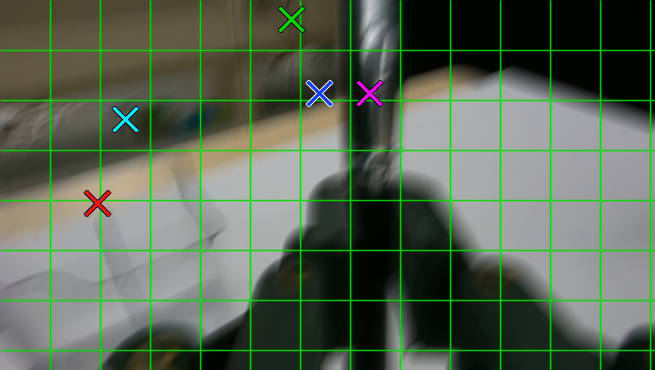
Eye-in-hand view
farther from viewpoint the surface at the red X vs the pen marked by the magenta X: the surface at the red X
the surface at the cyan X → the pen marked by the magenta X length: 217cm
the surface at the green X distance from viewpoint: 166cm
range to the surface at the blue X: 215cm
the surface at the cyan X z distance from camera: 200cm
